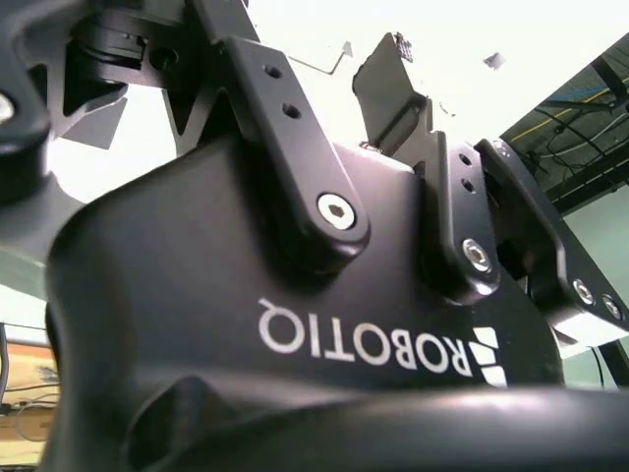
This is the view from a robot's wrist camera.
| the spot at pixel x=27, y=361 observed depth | 92.0 cm |
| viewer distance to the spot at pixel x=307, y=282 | 7.2 cm |
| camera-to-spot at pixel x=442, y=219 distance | 9.0 cm |
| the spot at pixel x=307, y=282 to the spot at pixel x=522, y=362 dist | 5.4 cm |
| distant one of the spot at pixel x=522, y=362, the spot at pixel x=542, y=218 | the spot at pixel x=542, y=218 |
